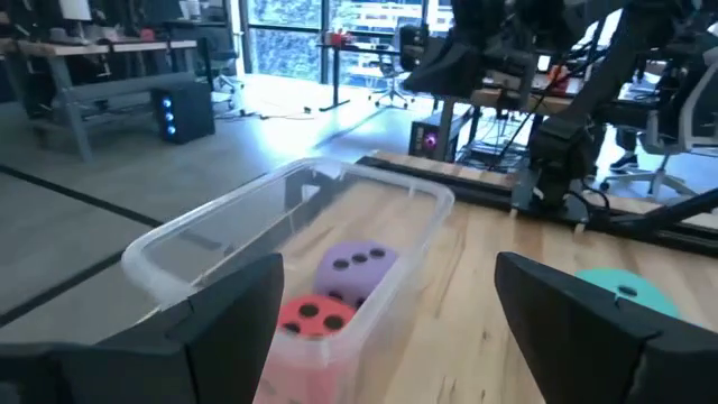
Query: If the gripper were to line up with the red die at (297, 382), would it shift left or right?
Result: Left
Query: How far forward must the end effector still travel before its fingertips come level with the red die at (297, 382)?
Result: 81 millimetres
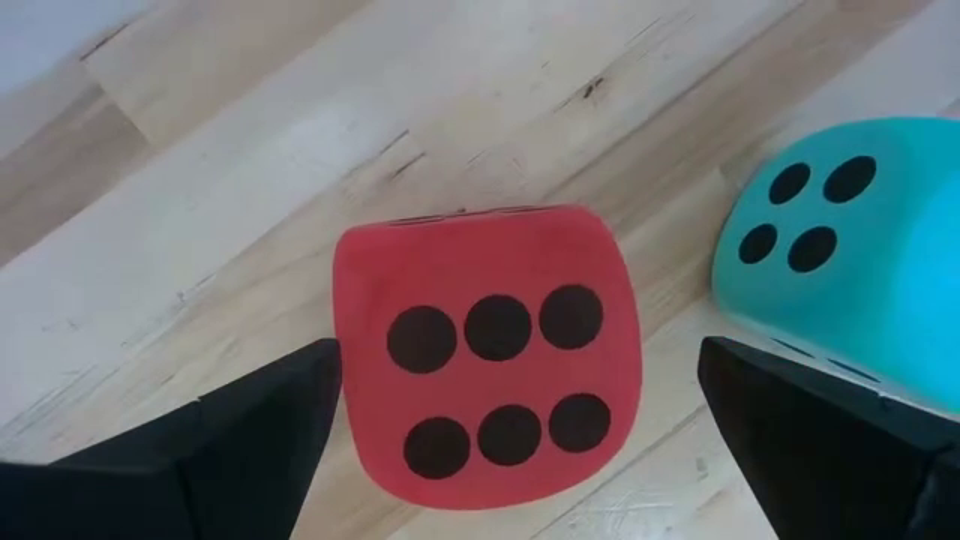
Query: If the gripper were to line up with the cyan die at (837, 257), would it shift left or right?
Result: Right
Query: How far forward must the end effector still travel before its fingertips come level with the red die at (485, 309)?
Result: 10 millimetres
